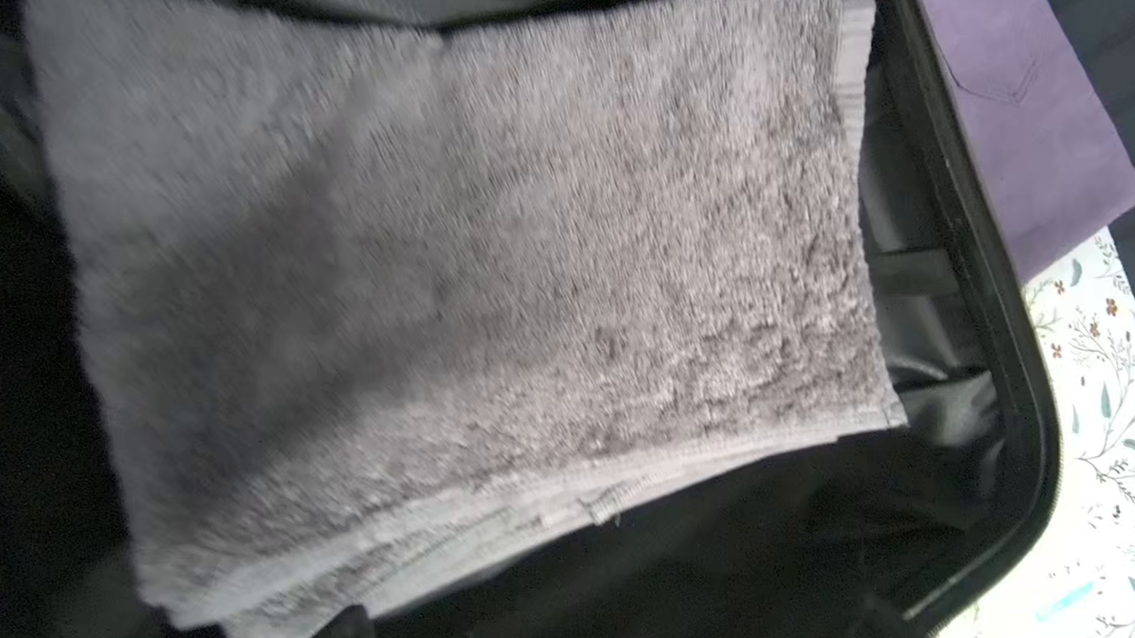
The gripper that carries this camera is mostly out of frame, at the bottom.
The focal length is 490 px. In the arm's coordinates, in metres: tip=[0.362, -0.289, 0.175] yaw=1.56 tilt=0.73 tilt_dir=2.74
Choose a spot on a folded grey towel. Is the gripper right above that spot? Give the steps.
Folded grey towel: pixel (457, 278)
Spot straight below the gripper: (512, 540)
Offset right in the image ~ -0.028 m
Offset up in the image ~ 0.098 m
Image right, in the arm's axes = (cos(yaw), sin(yaw)) = (cos(1.56), sin(1.56)) = (0.011, 1.000)
Image up, in the arm's axes = (-sin(yaw), cos(yaw)) = (-1.000, 0.011)
Move = offset right * image right + offset up * image up = -0.028 * (0.011, 1.000) + 0.098 * (-1.000, 0.011) = (-0.098, -0.027) m
Goal = tip + move = (0.362, -0.289) + (-0.098, -0.027) = (0.264, -0.316) m
Length of the move = sqrt((-0.098)**2 + (-0.027)**2) = 0.102 m
Lined up (within 0.02 m)? 0.102 >= 0.02, so no
